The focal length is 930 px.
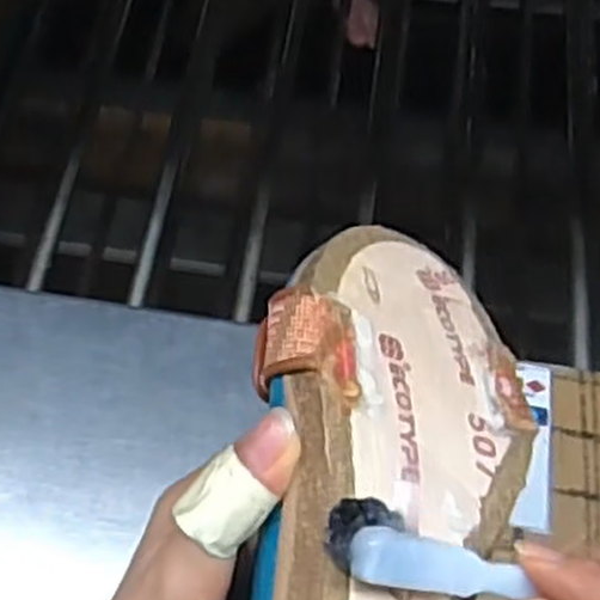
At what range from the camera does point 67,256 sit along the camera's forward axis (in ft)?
2.879

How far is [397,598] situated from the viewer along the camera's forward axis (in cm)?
25.6

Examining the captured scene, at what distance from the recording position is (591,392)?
1.606ft

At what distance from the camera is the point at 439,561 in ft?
0.811

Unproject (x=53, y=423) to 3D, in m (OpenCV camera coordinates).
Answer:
(-0.125, 0.063, 0.461)

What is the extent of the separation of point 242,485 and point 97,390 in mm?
239

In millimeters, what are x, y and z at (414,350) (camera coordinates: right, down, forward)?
(34, 15, 297)

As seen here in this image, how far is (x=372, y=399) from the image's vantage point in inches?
10.54

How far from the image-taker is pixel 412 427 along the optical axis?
274 mm

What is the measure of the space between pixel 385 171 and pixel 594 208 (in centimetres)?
20.1

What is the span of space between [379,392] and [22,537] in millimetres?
243

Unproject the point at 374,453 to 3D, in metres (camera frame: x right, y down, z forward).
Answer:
(0.019, 0.042, 0.262)

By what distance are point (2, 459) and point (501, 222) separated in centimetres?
56.2

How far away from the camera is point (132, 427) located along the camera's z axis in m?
0.470

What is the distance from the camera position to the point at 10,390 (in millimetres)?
467

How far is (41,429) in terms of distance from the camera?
45.9 cm

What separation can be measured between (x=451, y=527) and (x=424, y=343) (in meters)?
0.059

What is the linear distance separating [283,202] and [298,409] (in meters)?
0.639
